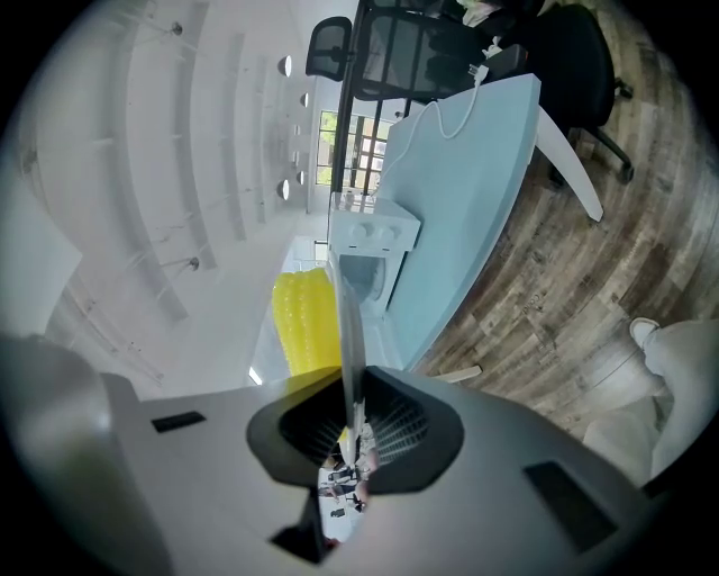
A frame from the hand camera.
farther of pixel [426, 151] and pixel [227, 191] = Pixel [227, 191].
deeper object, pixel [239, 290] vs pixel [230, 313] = Pixel [239, 290].
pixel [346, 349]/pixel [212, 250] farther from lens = Pixel [212, 250].
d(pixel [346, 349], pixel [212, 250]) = 4.57 meters.
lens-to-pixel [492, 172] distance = 0.22 meters.
